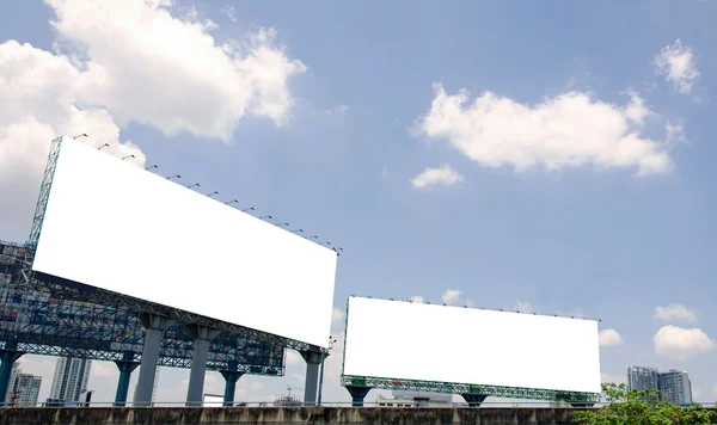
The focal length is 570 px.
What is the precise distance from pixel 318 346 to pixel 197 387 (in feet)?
50.4

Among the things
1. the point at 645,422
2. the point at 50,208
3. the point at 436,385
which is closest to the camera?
the point at 645,422

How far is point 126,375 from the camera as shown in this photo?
73375 mm

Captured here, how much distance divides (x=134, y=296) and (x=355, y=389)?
3800 cm

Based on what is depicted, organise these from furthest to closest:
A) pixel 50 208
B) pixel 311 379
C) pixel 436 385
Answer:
pixel 436 385 → pixel 311 379 → pixel 50 208

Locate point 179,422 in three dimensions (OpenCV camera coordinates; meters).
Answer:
(-7.48, 8.78, 24.02)

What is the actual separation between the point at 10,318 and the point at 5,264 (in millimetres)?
6687

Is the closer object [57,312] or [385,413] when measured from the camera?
[385,413]

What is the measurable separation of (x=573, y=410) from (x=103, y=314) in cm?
6021

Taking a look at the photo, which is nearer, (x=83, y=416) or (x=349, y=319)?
(x=83, y=416)

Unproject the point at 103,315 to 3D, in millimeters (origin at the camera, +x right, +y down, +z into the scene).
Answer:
(-31425, 12732, 70688)

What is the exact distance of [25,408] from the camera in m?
22.7

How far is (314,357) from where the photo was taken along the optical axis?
205 ft

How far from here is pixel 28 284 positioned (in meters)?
38.2

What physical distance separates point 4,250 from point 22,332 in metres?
10.1

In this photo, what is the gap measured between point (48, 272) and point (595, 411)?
107 feet

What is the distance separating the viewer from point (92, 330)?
70312 millimetres

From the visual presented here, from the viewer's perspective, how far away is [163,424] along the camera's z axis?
24.0 meters

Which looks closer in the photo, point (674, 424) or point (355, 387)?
point (674, 424)

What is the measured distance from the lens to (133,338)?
73.6 m

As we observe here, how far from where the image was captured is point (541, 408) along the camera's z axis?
26688 millimetres

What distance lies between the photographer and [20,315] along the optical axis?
218ft

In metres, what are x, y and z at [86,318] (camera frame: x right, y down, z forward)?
(-33.01, 12.84, 69.69)
